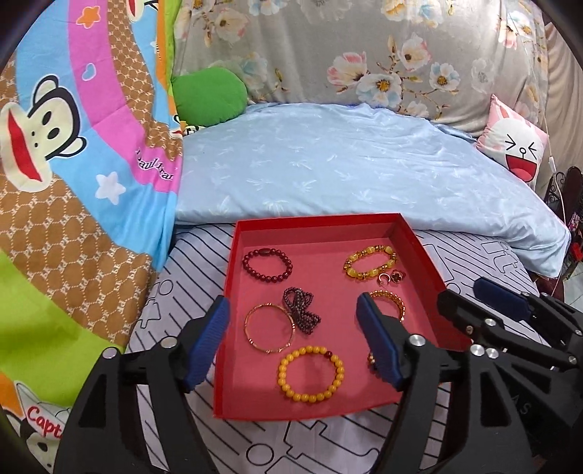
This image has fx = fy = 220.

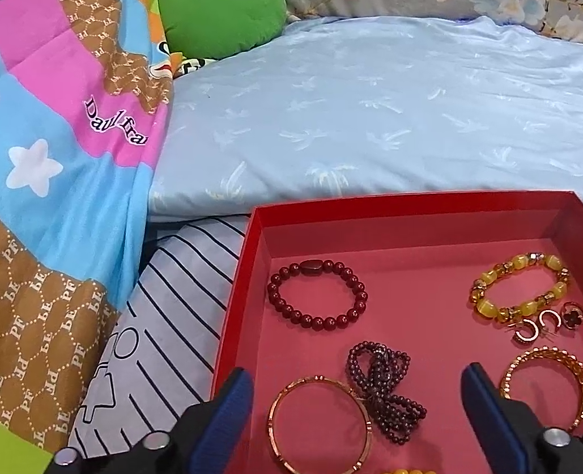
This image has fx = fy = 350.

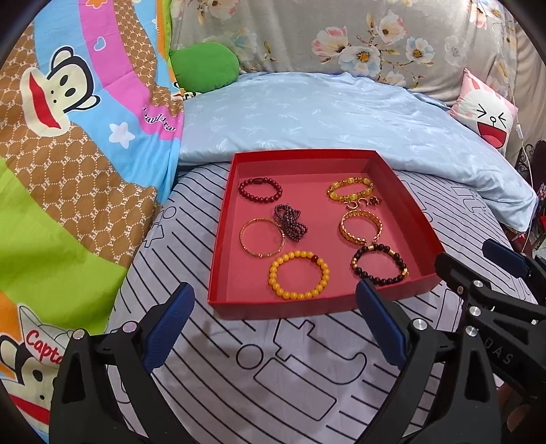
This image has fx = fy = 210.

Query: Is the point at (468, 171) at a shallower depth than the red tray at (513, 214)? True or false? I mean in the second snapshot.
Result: false
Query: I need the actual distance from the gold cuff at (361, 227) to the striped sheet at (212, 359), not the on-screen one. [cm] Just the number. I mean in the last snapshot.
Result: 23.5
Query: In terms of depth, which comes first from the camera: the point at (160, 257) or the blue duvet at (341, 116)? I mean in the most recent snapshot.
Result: point at (160, 257)
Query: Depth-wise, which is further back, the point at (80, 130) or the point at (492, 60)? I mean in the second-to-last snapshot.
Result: point at (492, 60)
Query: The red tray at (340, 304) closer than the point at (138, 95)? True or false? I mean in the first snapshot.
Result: true
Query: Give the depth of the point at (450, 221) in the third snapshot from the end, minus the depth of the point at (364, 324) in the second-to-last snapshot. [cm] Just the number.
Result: 11.6
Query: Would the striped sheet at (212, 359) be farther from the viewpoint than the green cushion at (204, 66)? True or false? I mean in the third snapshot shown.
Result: false
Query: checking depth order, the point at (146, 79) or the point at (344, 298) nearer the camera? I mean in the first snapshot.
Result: point at (344, 298)
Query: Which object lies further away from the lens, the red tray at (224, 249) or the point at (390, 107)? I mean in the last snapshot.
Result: point at (390, 107)
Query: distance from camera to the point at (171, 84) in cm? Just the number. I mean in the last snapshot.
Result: 54.6
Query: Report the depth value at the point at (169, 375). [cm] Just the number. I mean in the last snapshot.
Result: 14.6
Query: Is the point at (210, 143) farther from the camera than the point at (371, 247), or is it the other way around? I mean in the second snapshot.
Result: point at (210, 143)
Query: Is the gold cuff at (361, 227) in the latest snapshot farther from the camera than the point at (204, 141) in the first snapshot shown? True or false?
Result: false
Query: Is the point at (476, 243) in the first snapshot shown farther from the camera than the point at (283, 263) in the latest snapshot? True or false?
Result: true
